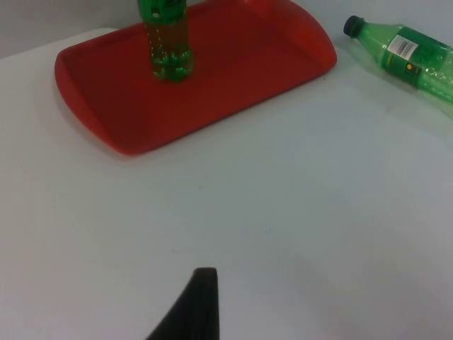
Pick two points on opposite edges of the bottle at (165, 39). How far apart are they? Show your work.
True size ≈ 5.2 cm
Edge pixels: (148, 42), (187, 37)
Size in the image = √((187 − 148)² + (42 − 37)²) = 39 px
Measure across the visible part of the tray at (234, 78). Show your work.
True size ≈ 37.8 cm
Edge pixels: (73, 113), (314, 19)
Size in the image = √((314 − 73)² + (113 − 19)²) = 259 px
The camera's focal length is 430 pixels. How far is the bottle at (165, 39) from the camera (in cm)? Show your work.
Depth = focal length × true size ÷ size in the image = 430 × 5.2 ÷ 39 = 57.3 cm
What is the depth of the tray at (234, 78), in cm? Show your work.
Depth = focal length × true size ÷ size in the image = 430 × 37.8 ÷ 259 = 62.8 cm
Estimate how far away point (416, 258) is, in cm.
43.5
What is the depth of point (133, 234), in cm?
45.7
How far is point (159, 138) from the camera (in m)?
0.539
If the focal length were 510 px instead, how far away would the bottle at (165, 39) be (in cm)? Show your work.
Depth = focal length × true size ÷ size in the image = 510 × 5.2 ÷ 39 = 68.0 cm
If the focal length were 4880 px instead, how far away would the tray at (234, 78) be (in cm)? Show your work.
Depth = focal length × true size ÷ size in the image = 4880 × 37.8 ÷ 259 = 712.2 cm
